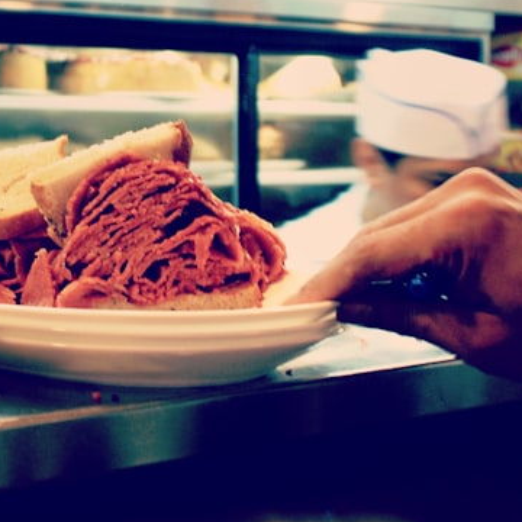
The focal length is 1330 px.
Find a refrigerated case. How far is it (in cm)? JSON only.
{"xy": [123, 73], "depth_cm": 244.8}
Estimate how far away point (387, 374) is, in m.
0.80
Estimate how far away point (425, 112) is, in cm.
195.3
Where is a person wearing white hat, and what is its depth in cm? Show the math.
Pixel: (403, 142)
Edges: (290, 270), (479, 64)
Span in the image = √((479 − 290)² + (270 − 64)²) = 280 px
Actual span ≈ 42.2 cm
Depth = focal length × actual span ÷ span in the image = 1330 × 42.2 ÷ 280 = 200.5 cm
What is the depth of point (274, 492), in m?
0.85
